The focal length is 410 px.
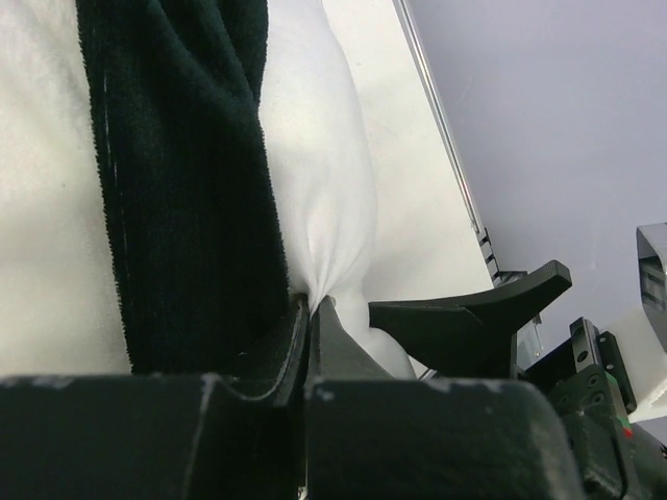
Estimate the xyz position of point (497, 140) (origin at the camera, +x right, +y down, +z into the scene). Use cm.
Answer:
(22.2, -15.3, 54.4)

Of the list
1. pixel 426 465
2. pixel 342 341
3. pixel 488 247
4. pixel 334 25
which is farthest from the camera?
pixel 488 247

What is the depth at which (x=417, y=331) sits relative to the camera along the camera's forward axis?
0.853ft

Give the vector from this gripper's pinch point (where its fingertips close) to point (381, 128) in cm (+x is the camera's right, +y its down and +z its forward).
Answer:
(6.1, -15.7, 30.4)

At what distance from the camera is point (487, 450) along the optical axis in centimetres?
2.9

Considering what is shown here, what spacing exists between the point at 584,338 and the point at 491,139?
40.3 centimetres

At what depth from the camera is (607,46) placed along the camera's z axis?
408 mm

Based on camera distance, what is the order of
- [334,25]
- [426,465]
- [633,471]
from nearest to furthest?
[426,465] < [633,471] < [334,25]

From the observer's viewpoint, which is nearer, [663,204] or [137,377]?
[137,377]

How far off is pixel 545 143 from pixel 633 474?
423 mm

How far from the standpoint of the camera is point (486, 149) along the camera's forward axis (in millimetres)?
562

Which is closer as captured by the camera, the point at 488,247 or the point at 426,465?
the point at 426,465

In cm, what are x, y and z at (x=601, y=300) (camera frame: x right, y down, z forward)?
(36.7, 6.2, 55.0)

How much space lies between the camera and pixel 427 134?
497mm

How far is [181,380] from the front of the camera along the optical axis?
3.3 cm

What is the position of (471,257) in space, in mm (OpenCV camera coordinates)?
(187, 4, 546)

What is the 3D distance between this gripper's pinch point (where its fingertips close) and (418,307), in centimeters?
12.2

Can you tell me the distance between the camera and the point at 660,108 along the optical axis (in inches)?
15.86

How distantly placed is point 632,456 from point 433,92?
1.498ft

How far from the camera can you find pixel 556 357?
22.6 cm

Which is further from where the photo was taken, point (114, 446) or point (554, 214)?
point (554, 214)

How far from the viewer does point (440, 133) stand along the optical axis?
53.8 cm

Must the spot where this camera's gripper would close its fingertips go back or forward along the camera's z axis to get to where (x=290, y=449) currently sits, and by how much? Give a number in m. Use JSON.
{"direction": "back", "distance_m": 0.092}

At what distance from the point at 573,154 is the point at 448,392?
21.51 inches

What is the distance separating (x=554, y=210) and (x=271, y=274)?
1.644 ft

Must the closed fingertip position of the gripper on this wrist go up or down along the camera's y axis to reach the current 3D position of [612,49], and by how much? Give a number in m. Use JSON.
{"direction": "up", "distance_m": 0.223}
